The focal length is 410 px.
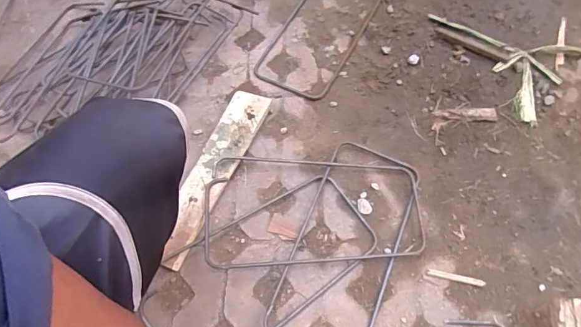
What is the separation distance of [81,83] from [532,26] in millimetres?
936

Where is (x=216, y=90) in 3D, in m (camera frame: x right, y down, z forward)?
(-0.149, -0.149, 0.840)

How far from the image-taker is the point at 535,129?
746mm

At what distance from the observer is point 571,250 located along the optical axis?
0.643 metres

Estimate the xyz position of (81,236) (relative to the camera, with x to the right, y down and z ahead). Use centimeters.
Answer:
(-18.1, 6.3, 36.9)

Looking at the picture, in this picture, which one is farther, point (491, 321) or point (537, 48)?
point (537, 48)

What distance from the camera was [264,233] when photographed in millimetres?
694

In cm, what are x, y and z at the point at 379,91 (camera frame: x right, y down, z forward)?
(18.0, -14.4, 81.6)

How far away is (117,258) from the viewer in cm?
38.9

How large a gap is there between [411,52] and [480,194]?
33.6 centimetres

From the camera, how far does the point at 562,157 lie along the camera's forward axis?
2.353 feet

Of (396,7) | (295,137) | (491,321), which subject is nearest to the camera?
(491,321)

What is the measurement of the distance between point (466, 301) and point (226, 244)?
389mm

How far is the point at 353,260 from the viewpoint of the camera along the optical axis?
2.154 ft

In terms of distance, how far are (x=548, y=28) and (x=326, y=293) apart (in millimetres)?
722

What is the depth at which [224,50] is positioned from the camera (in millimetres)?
888

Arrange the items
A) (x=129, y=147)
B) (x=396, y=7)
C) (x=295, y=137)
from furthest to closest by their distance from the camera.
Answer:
(x=396, y=7) > (x=295, y=137) > (x=129, y=147)

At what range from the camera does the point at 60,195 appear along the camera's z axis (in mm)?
361

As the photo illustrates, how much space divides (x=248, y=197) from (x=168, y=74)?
32.0 cm

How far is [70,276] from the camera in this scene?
30.6 centimetres

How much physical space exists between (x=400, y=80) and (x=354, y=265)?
15.35 inches

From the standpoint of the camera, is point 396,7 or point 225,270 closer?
point 225,270

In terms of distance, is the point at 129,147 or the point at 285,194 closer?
the point at 129,147
